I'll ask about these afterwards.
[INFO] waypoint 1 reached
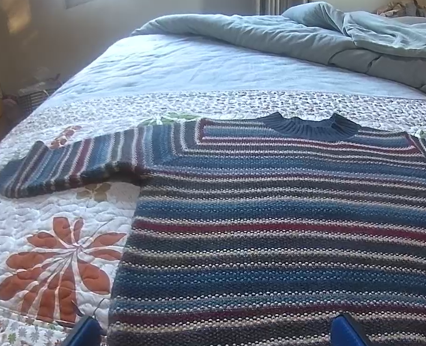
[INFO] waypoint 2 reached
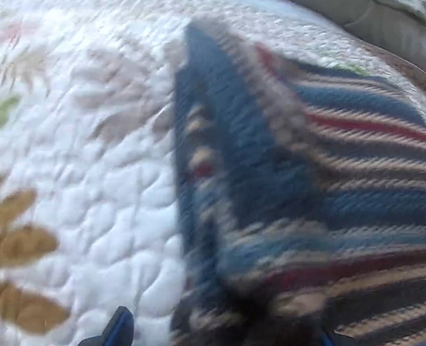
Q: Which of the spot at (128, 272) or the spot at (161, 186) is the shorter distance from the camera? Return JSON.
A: {"result": "spot at (128, 272)"}
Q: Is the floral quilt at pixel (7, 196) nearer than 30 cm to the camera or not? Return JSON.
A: {"result": true}
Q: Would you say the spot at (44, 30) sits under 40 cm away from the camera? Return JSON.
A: {"result": true}
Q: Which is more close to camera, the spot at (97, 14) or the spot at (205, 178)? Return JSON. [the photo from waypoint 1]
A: {"result": "spot at (205, 178)"}
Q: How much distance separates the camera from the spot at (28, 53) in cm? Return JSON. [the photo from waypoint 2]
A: {"result_cm": 23.3}
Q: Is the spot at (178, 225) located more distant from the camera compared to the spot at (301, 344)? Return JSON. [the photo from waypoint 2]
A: {"result": true}
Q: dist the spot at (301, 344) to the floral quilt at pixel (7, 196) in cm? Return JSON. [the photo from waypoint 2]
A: {"result_cm": 17.0}
